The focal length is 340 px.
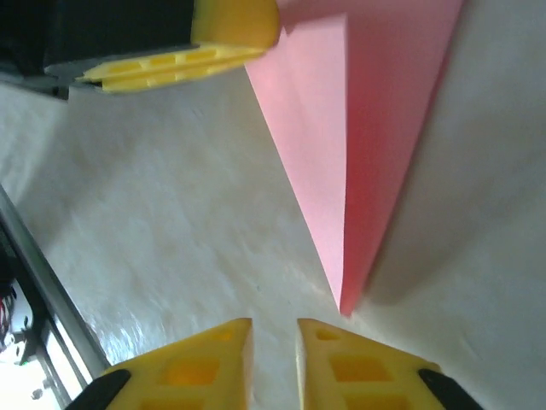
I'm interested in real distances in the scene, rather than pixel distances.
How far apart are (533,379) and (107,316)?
0.750ft

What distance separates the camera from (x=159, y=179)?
193mm

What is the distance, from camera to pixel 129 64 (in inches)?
3.50

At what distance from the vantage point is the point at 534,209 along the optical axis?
0.10 meters

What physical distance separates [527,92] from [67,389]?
0.33m

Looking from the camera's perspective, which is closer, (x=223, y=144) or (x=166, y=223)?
(x=223, y=144)

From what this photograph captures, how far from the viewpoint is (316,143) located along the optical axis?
130 mm

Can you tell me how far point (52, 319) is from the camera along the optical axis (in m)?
0.28

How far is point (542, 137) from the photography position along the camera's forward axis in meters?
0.09

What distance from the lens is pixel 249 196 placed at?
0.15 m

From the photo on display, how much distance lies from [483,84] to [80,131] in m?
0.26

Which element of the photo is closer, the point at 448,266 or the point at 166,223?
the point at 448,266

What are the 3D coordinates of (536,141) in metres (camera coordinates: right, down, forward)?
(0.075, -0.019, 0.095)

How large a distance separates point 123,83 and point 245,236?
0.08 m

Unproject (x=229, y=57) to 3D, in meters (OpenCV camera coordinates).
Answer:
(-0.014, -0.050, 0.110)

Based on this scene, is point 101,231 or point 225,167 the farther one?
point 101,231

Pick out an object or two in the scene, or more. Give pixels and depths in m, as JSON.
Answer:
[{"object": "narrow pink-red folded paper plane", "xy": [358, 145], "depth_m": 0.115}]

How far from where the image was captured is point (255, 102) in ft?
0.50
